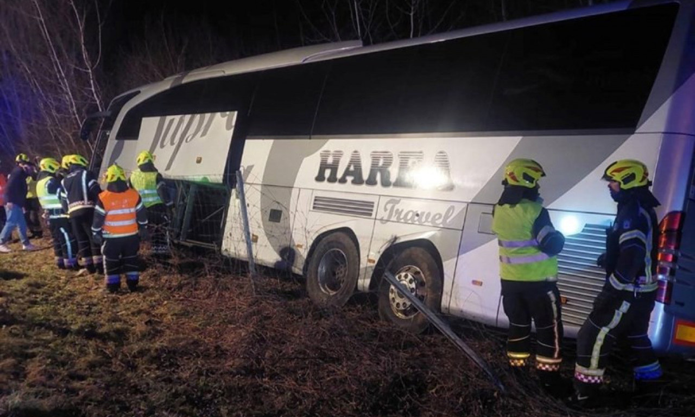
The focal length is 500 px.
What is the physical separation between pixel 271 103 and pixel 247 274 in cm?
244

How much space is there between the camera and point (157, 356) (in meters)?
4.53

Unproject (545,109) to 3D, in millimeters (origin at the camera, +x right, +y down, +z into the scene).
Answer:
(1731, -862, 4402)

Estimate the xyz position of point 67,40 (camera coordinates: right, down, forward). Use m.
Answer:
(-9.66, -5.79, 17.33)

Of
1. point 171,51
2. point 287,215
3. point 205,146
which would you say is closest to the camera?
point 287,215

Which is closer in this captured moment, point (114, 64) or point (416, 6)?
point (416, 6)

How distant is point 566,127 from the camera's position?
4273mm

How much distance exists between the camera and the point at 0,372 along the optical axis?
401 centimetres

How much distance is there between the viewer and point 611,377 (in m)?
4.41

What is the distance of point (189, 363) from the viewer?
4379mm

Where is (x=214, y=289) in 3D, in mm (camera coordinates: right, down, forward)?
(-1664, 1018, 6309)

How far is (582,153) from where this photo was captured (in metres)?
4.15

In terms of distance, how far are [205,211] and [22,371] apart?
4.82m

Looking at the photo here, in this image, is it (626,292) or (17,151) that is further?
(17,151)

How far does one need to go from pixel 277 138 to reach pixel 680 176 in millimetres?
4823

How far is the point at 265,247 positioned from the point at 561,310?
4.18m

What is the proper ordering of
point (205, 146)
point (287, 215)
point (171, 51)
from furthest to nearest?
point (171, 51) → point (205, 146) → point (287, 215)

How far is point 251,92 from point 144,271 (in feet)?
10.5

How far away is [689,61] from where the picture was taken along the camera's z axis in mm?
3762

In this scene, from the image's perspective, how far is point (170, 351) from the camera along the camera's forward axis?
4.62 meters

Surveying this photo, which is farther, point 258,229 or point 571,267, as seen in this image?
point 258,229

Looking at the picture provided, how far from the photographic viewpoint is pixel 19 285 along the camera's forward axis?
6797 millimetres

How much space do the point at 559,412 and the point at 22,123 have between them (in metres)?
22.9
